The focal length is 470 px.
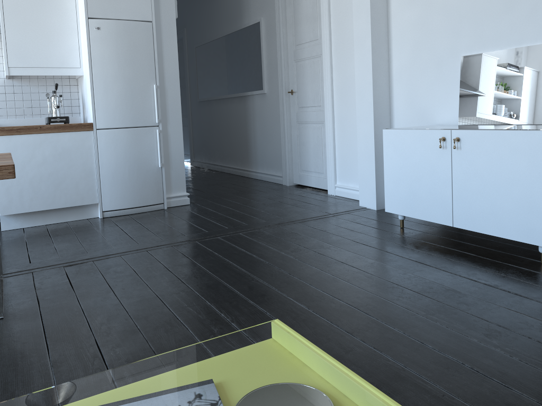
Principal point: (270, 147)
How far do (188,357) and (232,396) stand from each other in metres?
1.65

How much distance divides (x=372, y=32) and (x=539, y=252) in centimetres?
214

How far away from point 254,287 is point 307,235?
3.36ft

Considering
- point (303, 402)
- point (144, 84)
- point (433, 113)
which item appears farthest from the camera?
point (303, 402)

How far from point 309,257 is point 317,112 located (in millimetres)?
2550

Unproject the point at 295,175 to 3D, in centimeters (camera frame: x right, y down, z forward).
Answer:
(29, 34, 564)

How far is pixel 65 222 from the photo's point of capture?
4179 millimetres

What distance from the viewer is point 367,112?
4.07m

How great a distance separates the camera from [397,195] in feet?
10.9

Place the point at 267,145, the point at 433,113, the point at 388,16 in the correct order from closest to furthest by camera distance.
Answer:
the point at 433,113, the point at 388,16, the point at 267,145

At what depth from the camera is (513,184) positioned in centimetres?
256

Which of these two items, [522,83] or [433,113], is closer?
[522,83]

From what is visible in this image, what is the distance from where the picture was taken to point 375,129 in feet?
13.2

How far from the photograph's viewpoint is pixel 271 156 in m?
5.99

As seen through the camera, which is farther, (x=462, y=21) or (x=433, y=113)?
(x=433, y=113)

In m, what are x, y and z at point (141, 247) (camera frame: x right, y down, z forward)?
(-0.90, 0.69, 3.22)

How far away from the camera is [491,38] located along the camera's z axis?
126 inches

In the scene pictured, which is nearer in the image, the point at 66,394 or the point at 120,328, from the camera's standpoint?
the point at 120,328

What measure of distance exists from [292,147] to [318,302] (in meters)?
3.56

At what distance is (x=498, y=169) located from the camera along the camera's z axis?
2.63m

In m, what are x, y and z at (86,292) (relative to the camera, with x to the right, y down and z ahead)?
(-0.96, 0.76, 2.43)

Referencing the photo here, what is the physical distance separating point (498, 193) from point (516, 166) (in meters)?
0.19

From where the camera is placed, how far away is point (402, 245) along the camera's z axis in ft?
9.82
